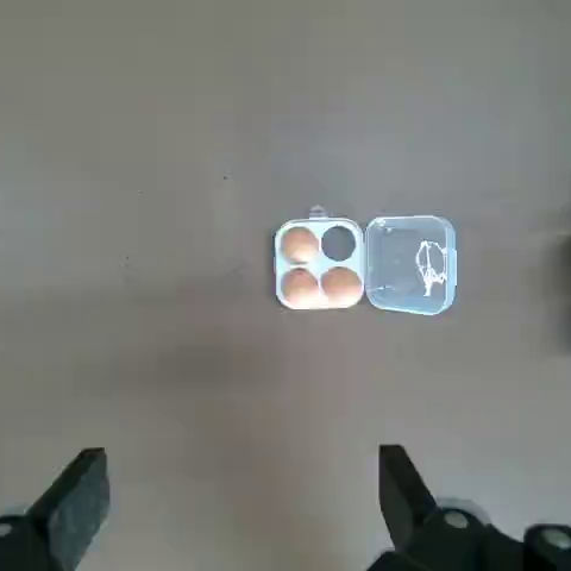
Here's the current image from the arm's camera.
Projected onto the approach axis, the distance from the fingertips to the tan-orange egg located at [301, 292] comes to 36.6 cm.
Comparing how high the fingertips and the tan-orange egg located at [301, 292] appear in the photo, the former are lower.
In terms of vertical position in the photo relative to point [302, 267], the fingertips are further down.
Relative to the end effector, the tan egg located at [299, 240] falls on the right.
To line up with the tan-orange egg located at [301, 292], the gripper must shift right.
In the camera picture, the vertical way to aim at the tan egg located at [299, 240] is up.
